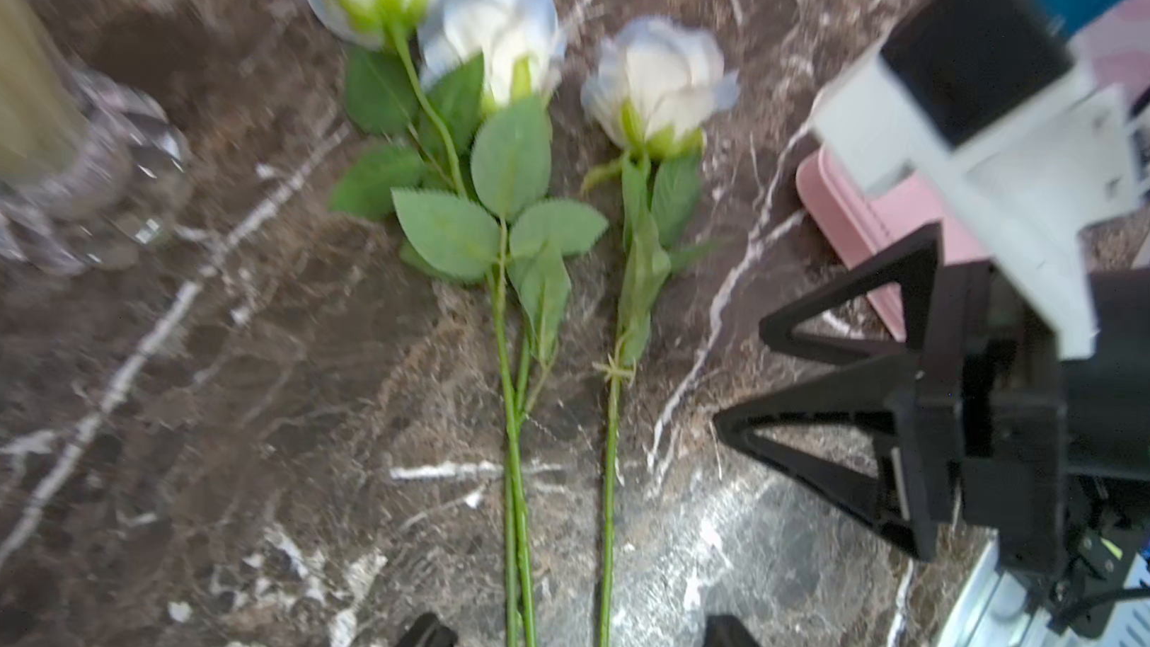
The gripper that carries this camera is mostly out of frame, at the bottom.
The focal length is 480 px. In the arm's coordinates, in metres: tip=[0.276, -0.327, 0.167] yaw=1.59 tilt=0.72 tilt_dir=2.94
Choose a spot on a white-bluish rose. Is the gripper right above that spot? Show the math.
White-bluish rose: at (661, 83)
Where the gripper would land: (522, 551)
Error right in the image ≈ 0.062 m
Error up in the image ≈ 0.217 m
Image right, in the arm's axes = (cos(yaw), sin(yaw)) = (cos(1.59), sin(1.59)) = (-0.019, 1.000)
Image up, in the arm's axes = (-sin(yaw), cos(yaw)) = (-1.000, -0.019)
Move = error right × image right + error up × image up = 0.062 × (-0.019, 1.000) + 0.217 × (-1.000, -0.019) = (-0.218, 0.058) m
Goal = tip + move = (0.276, -0.327) + (-0.218, 0.058) = (0.058, -0.269) m
Distance to move = √((-0.218)² + 0.058²) = 0.226 m
Lined up (within 0.02 m)? 0.226 ≥ 0.02, so no
